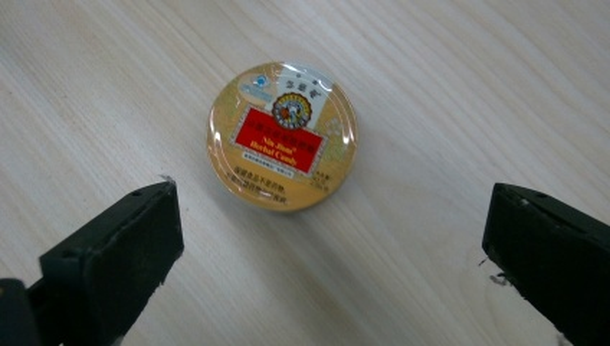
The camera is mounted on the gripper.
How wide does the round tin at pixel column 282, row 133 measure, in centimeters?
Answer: About 6.7 cm, judging by the image.
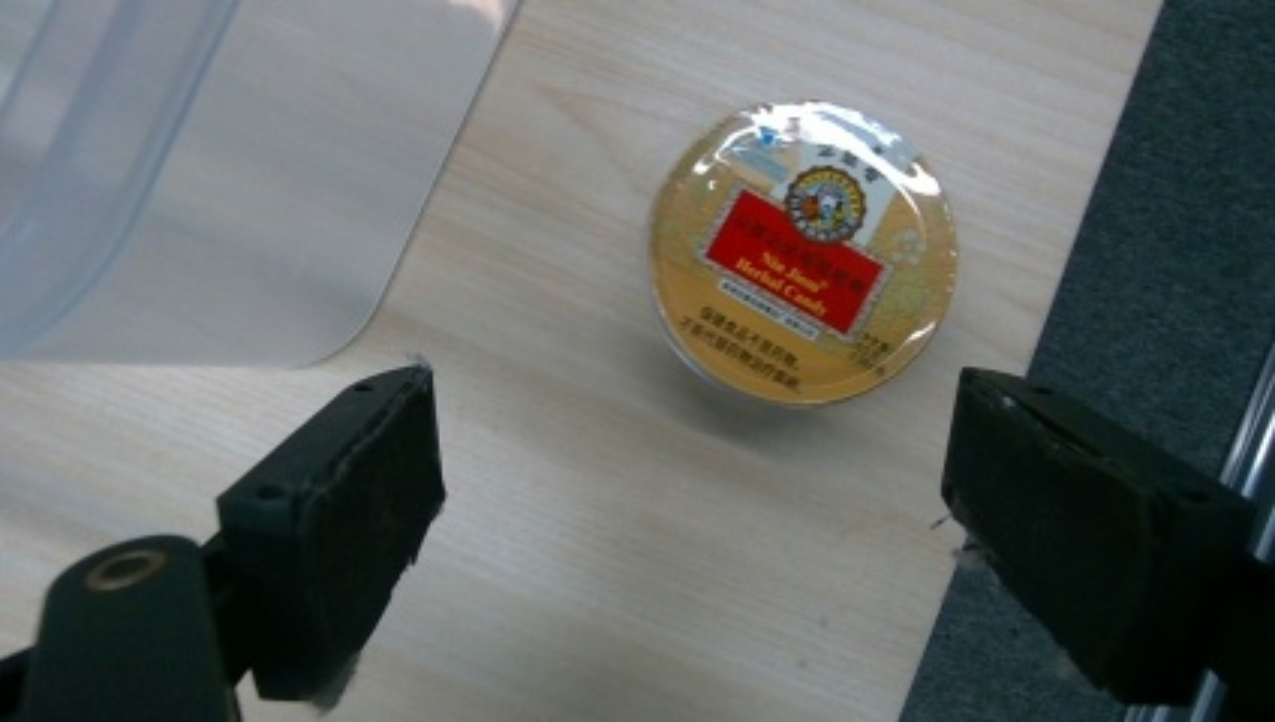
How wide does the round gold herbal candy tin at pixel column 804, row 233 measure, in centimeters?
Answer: About 6.8 cm, judging by the image.
